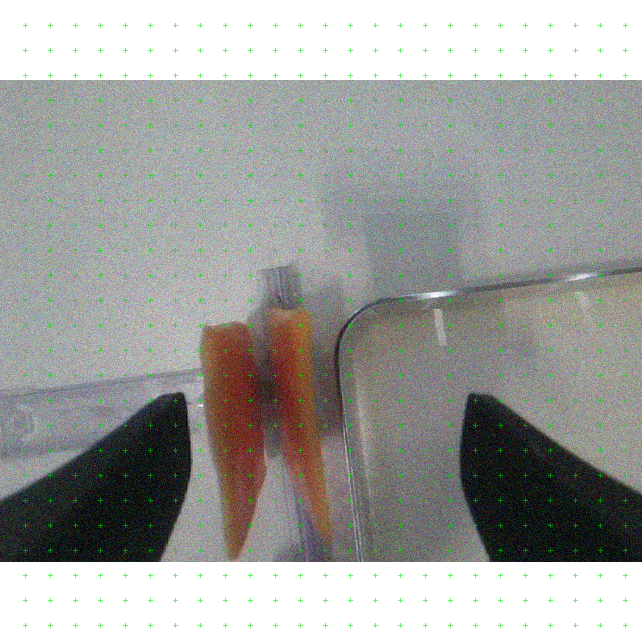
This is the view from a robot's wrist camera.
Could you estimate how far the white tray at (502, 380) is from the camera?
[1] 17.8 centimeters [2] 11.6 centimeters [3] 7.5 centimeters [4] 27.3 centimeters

4

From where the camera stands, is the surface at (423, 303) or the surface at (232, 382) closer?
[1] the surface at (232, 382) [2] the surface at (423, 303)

1

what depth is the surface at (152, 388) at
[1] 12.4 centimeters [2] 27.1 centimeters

2

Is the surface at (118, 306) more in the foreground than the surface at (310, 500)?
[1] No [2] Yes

1

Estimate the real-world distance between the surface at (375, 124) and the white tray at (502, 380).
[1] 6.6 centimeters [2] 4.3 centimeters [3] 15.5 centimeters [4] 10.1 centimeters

3

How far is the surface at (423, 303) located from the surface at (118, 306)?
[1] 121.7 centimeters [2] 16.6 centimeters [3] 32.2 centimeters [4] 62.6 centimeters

2

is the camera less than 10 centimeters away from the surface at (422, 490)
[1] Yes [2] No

2

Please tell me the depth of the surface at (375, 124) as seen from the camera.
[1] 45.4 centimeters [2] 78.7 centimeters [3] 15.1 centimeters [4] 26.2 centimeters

4

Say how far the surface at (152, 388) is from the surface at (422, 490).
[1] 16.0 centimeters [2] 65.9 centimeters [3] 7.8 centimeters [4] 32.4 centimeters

1

